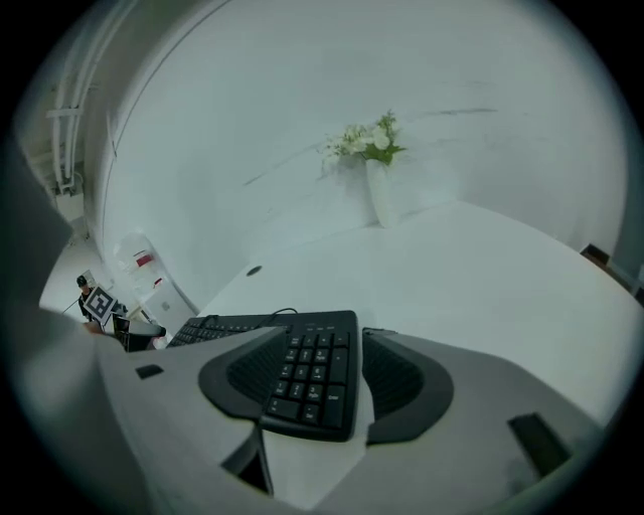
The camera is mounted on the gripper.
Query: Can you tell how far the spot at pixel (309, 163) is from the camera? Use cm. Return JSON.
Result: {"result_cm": 45.7}
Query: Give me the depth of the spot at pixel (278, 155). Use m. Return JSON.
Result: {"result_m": 0.457}
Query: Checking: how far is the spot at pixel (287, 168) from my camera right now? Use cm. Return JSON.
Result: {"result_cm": 47.4}
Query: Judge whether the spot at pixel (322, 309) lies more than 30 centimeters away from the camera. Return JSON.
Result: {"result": false}
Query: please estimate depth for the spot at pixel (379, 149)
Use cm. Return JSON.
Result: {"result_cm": 31.7}
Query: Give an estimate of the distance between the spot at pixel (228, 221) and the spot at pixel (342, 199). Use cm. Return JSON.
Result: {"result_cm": 49.4}
